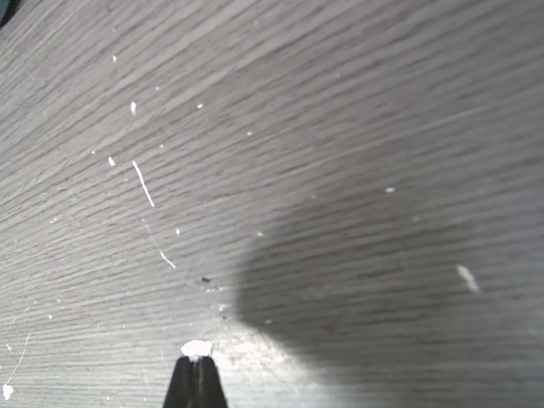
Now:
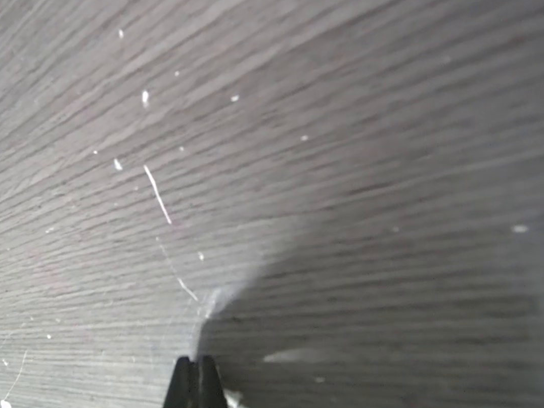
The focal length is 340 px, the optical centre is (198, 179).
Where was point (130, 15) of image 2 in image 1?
[121, 44]
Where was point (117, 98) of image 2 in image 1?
[111, 108]
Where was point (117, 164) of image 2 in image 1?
[110, 161]
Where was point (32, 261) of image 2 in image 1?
[37, 249]
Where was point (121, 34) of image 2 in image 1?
[114, 58]
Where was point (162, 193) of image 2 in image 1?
[147, 182]
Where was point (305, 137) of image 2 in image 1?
[249, 132]
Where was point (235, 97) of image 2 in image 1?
[200, 105]
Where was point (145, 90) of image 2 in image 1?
[133, 101]
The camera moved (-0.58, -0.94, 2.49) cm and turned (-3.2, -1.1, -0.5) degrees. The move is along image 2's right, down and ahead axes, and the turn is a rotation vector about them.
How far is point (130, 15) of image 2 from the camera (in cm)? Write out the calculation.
Match in image 1: (121, 44)
Lens distortion: small, but non-square pixels can throw off triangulation
Estimated depth ≈ 8.8 cm
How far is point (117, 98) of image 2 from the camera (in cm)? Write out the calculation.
Match in image 1: (111, 108)
Lens distortion: small, but non-square pixels can throw off triangulation
Estimated depth ≈ 9.6 cm
